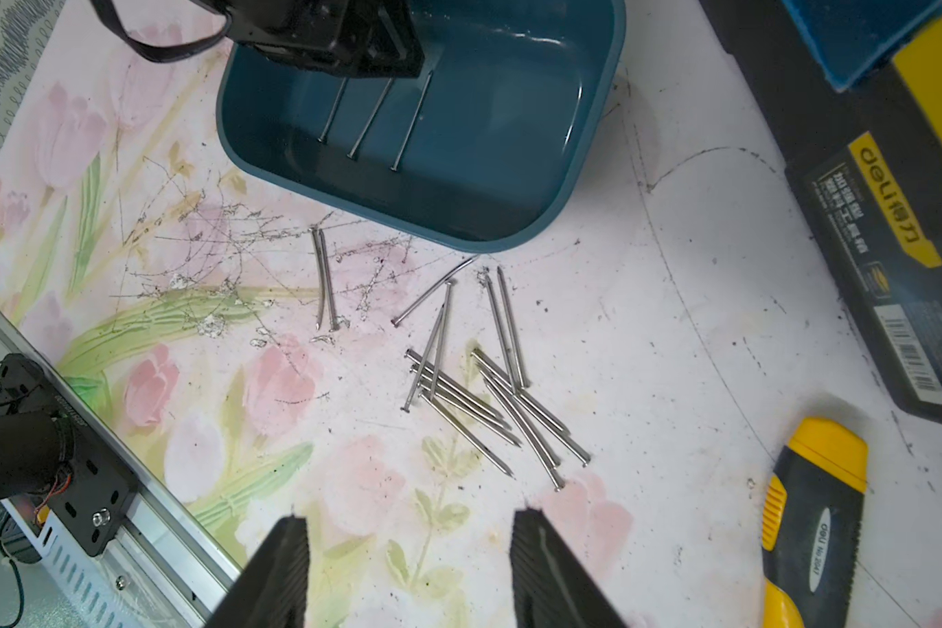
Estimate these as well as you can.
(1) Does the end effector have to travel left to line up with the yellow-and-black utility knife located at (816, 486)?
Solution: No.
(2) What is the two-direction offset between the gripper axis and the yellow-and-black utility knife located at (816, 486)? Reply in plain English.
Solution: Move the gripper 0.198 metres to the right and 0.097 metres down.
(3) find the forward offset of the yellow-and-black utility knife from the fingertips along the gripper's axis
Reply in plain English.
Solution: I'd say 0.096 metres.
